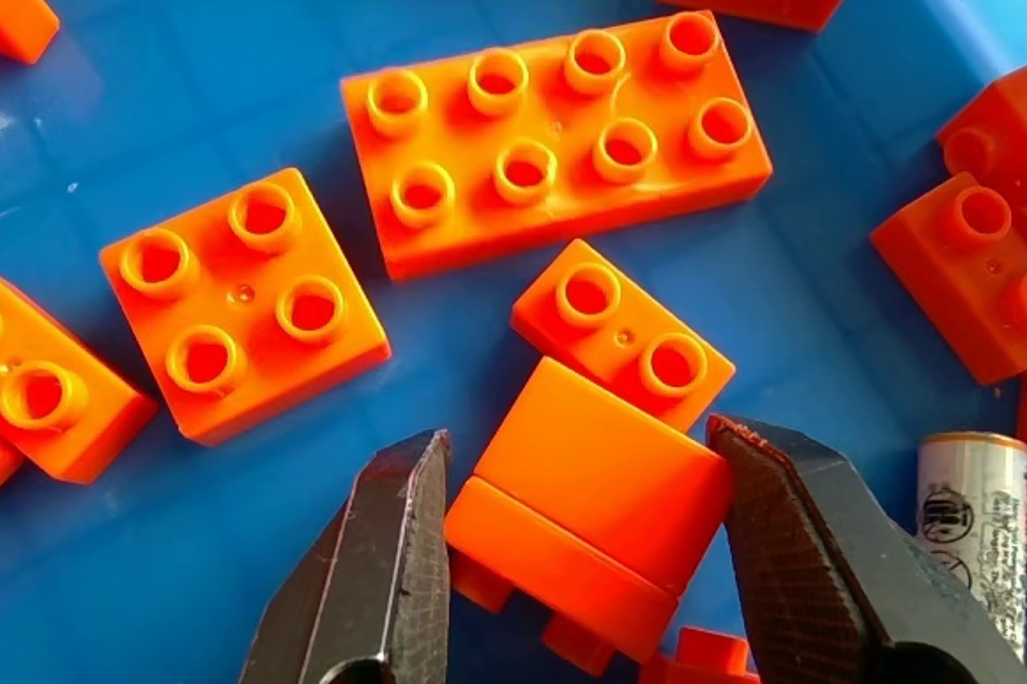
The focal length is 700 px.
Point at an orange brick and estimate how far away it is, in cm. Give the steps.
Pixel: (241, 297)
Edge pixels: (197, 207), (294, 406)
Size in pixels = √((294 − 197)² + (406 − 207)²) = 221 px
Real size ≈ 3.2 cm
Depth = focal length × real size ÷ size in pixels = 700 × 3.2 ÷ 221 = 10.1 cm
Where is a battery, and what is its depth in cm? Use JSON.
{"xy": [971, 471], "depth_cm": 9.9}
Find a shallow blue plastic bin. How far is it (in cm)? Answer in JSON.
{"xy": [112, 598], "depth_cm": 10.0}
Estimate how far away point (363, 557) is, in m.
0.07
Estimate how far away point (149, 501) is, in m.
0.10
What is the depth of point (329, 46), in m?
0.12
